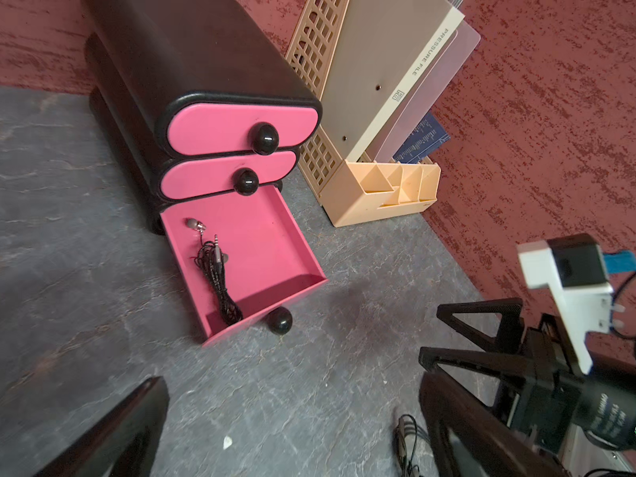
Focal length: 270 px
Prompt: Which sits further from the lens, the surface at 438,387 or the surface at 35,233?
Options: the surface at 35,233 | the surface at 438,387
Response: the surface at 35,233

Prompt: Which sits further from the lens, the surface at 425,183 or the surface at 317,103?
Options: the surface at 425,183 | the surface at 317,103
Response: the surface at 425,183

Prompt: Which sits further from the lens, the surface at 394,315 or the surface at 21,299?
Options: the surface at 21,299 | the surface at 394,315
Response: the surface at 394,315

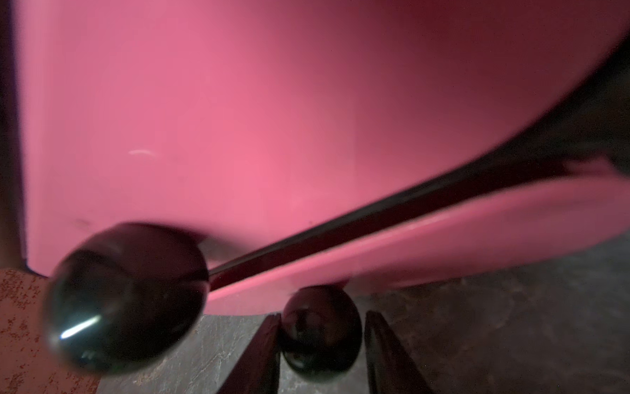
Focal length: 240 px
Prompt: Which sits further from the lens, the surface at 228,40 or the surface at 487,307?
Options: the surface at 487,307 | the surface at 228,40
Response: the surface at 487,307

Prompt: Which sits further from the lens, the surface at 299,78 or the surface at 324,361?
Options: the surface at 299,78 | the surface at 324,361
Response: the surface at 324,361

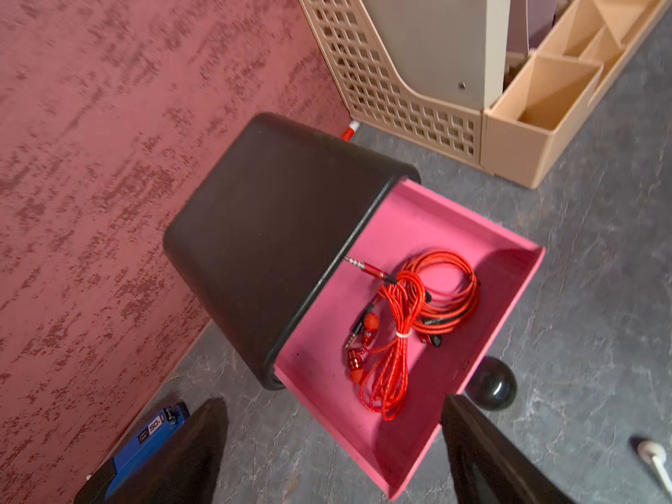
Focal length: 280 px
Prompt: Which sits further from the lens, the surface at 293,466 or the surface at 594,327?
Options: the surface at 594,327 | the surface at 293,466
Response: the surface at 293,466

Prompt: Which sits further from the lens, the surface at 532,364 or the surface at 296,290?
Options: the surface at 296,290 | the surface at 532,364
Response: the surface at 532,364

